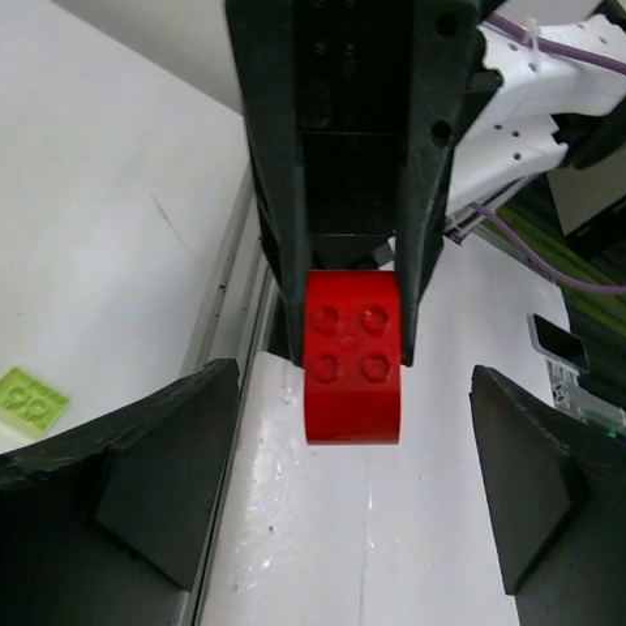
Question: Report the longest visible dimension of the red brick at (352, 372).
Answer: 6.0 cm.

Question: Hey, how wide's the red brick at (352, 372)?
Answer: 3.2 cm.

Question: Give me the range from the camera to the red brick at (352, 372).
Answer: 16.6 cm.

